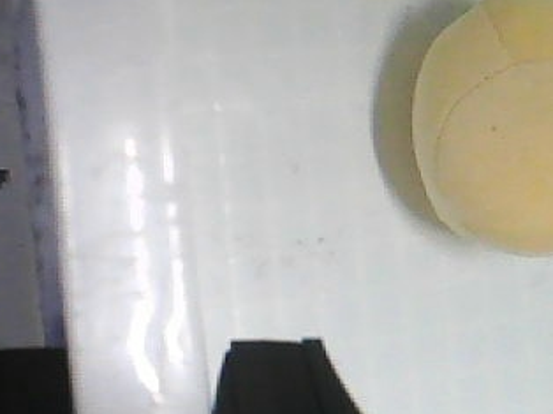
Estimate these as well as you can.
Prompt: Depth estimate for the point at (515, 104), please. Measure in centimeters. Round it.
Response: 31 centimeters

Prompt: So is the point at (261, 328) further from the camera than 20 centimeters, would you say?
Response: yes

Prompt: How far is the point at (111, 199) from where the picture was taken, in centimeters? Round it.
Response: 8 centimeters

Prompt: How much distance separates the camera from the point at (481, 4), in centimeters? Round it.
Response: 33 centimeters

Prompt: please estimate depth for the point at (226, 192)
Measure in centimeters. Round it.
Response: 32 centimeters

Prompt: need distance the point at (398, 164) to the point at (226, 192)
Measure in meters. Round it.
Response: 0.07 meters

